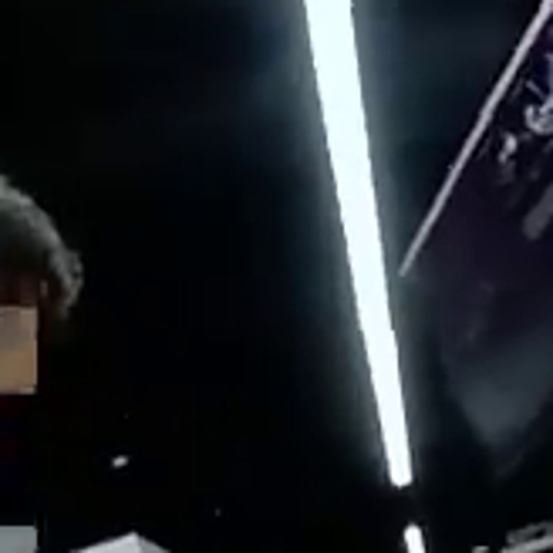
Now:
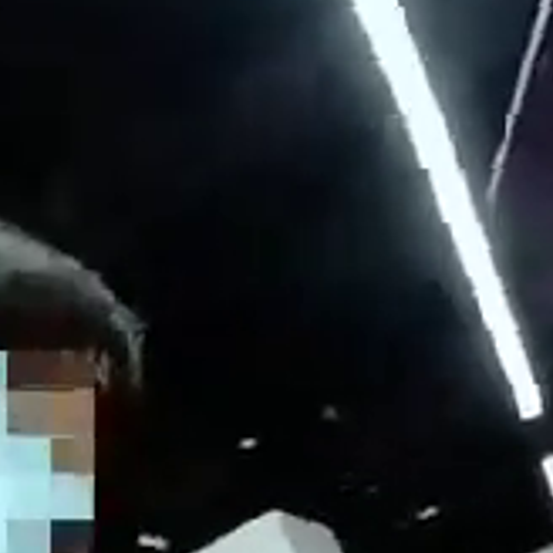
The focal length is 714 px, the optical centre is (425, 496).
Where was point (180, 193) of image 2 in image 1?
[100, 196]
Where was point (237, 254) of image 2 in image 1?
[142, 271]
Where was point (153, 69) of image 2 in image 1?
[106, 61]
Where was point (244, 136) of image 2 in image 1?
[176, 151]
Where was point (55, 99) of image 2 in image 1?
[5, 69]
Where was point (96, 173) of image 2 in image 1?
[24, 156]
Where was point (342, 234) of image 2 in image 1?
[248, 271]
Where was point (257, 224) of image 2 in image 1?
[168, 244]
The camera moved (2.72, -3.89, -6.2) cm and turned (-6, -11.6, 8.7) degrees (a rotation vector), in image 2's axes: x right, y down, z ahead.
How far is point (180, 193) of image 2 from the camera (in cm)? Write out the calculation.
In image 1: (100, 196)
Lens distortion: too large to triangulate
Estimated depth ~ 242.1 cm
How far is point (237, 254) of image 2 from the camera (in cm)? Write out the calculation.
In image 1: (142, 271)
Lens distortion: too large to triangulate
Estimated depth ~ 278.8 cm
